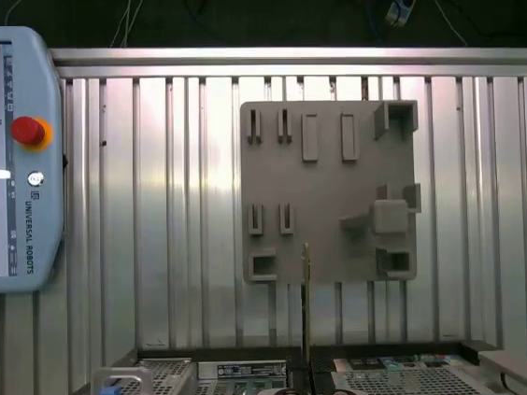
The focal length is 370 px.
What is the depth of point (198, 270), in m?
0.44
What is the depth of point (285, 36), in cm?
129.3
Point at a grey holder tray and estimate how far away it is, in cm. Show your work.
Pixel: (328, 167)
Opposite edges: (329, 102), (331, 281)
Size in the image = sqrt((331 - 329)^2 + (281 - 102)^2) = 179 px
Actual size: about 21.5 cm
Distance from the camera = focal length * actual size / size in the image = 370 * 21.5 / 179 = 44.4 cm
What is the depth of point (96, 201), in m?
0.44
